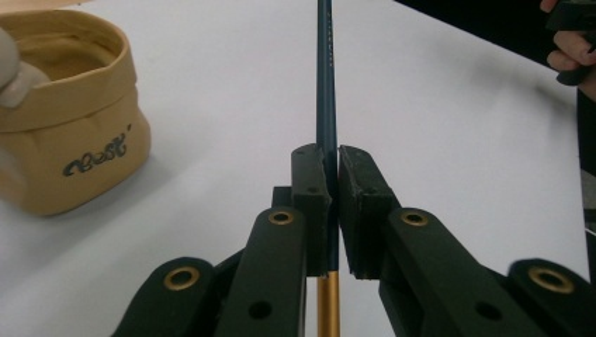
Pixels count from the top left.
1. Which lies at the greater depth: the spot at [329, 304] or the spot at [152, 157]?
The spot at [152, 157]
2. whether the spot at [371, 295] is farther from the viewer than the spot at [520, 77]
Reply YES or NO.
NO
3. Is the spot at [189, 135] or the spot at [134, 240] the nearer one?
The spot at [134, 240]
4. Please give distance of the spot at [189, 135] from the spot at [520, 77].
16.9 inches
